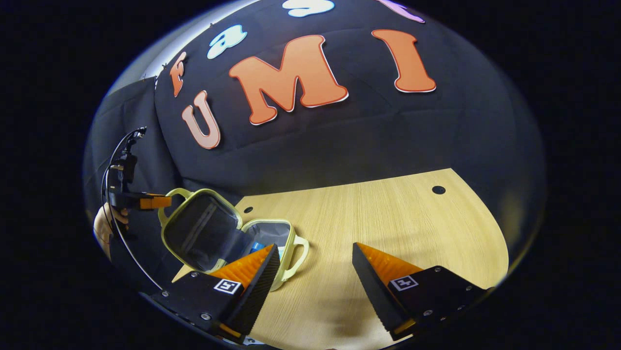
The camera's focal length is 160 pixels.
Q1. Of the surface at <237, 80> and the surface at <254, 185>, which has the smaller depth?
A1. The surface at <237, 80>

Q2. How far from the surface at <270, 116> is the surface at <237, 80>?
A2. ~225 mm

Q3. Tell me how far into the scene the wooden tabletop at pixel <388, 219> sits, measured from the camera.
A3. ~425 mm

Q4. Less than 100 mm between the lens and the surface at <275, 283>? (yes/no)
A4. No

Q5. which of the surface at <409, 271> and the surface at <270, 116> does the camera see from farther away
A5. The surface at <270, 116>

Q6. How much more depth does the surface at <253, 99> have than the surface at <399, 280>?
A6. ~423 mm

